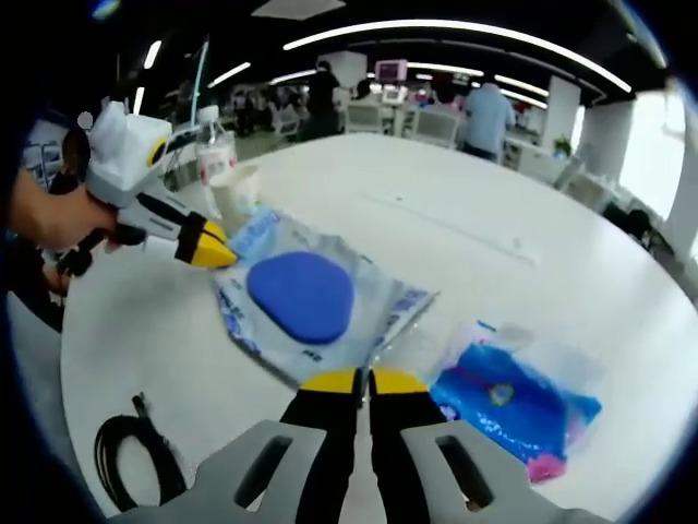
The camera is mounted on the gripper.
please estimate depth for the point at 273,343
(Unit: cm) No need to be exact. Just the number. 16
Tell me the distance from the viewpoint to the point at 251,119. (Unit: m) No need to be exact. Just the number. 4.01
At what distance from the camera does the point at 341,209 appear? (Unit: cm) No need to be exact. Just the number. 33
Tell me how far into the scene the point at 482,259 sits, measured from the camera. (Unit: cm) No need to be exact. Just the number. 25
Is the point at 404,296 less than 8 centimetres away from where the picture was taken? No.
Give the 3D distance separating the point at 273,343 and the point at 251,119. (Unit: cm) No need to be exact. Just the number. 562
